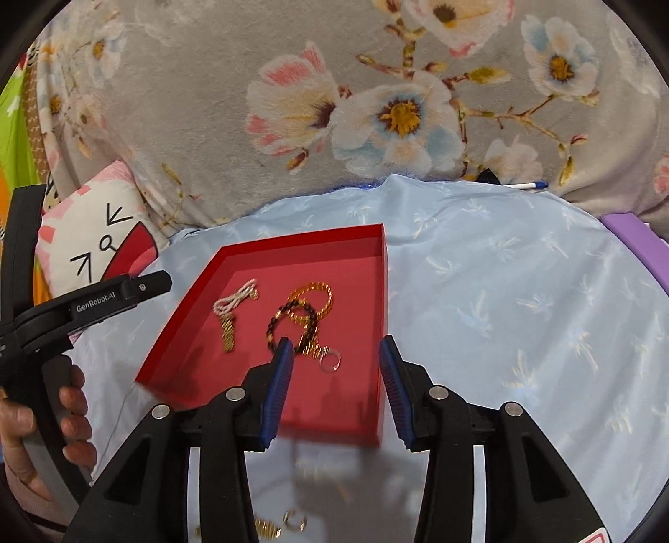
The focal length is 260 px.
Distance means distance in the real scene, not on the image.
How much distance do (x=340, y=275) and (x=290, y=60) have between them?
0.33 m

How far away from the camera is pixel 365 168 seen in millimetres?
429

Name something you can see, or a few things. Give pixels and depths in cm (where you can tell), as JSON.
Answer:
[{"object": "gold bangle", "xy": [314, 293]}, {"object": "gold watch-like chain", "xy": [227, 333]}, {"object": "pen", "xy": [522, 186], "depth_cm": 36.3}, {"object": "red tray", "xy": [302, 244], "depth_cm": 34.1}, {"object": "dark bead bracelet", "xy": [287, 323]}]

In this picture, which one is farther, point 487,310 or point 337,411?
point 487,310

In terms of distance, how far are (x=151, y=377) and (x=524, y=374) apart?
0.36m

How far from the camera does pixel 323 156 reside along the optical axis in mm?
419

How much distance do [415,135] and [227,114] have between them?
12.72 inches

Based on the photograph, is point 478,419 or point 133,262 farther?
point 133,262

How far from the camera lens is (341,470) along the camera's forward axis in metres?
0.15

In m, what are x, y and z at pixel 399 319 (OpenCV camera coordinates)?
(0.063, 0.038, 0.252)

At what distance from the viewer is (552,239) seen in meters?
0.27

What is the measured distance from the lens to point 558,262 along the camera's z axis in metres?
0.24

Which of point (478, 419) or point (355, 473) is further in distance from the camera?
point (355, 473)

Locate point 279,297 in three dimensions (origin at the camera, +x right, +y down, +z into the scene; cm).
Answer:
(-7.2, 2.0, 32.0)

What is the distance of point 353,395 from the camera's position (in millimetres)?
203

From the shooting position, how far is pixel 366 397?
0.20 meters

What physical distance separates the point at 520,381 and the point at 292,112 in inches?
18.21

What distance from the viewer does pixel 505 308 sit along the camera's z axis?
227mm
